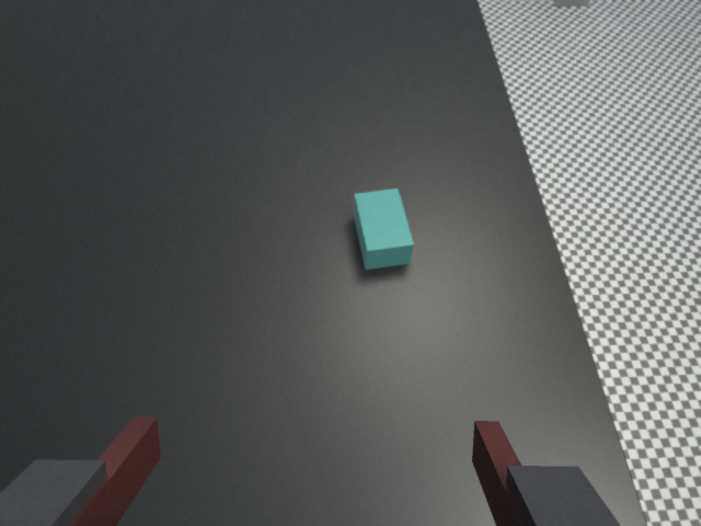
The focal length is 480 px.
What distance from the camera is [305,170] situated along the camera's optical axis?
1.750ft

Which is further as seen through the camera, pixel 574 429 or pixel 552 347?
pixel 552 347

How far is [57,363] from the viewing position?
41.4cm

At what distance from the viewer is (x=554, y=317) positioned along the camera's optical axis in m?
0.444

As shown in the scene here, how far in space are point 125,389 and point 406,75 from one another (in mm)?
486

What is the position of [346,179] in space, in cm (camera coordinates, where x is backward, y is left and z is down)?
(-52.8, 0.4, -9.1)

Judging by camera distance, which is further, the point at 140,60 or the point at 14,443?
the point at 140,60

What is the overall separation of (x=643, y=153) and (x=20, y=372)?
1.676 m

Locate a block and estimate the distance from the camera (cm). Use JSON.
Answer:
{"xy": [382, 229], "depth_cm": 45.1}

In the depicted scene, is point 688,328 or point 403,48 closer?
point 403,48

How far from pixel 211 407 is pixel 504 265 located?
0.978 ft

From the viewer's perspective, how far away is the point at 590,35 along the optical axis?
1824 mm

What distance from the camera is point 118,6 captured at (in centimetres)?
69.2

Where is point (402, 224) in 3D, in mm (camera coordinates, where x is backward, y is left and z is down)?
(-455, -49, -37)

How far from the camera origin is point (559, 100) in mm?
1630

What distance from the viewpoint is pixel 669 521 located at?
973 mm

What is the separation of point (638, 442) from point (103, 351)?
109.7cm

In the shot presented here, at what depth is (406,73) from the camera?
623mm
